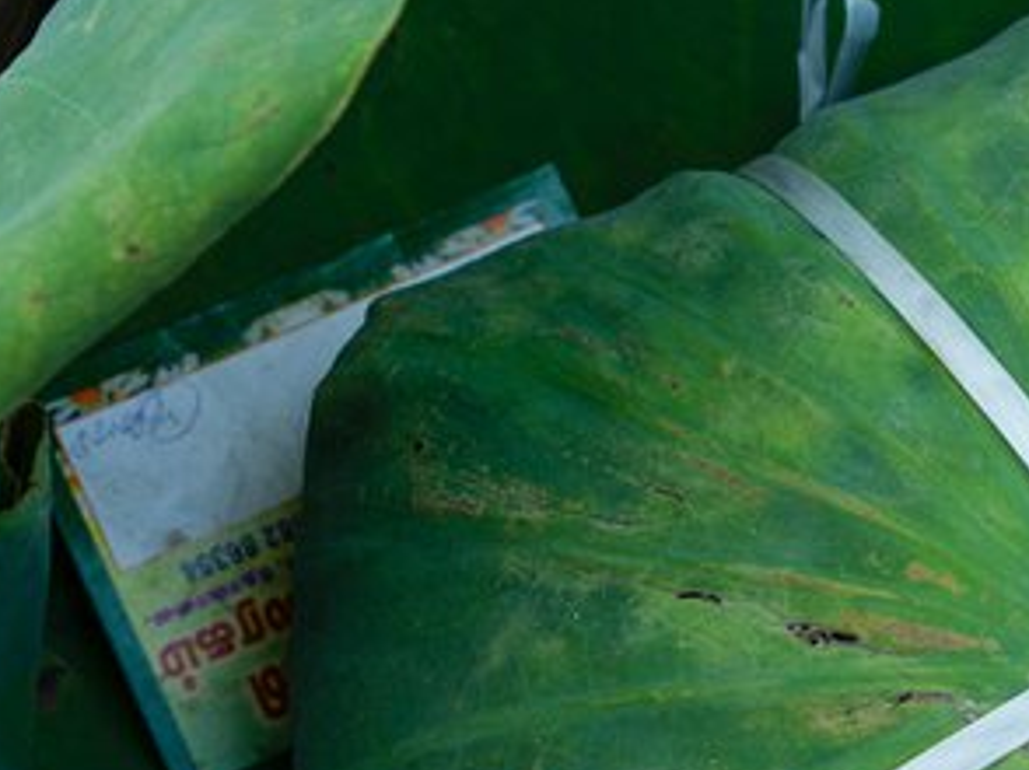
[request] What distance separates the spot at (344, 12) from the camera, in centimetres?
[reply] approx. 51.8cm
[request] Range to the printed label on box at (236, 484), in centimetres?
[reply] approx. 63.9cm
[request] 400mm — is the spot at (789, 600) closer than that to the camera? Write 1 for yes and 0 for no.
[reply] 0
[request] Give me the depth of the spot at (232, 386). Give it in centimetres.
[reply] approx. 63.9cm
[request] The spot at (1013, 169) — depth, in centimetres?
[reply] approx. 59.7cm
